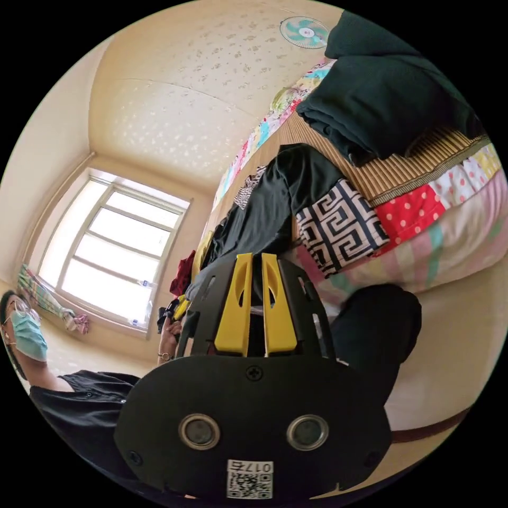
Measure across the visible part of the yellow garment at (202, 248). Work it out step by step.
True size ≈ 35.9 cm
Opposite edges: (191, 277), (209, 231)
Apparent size = √((209 − 191)² + (277 − 231)²) = 49 px
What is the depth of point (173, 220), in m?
2.260
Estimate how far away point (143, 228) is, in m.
1.948
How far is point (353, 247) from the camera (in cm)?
19.3
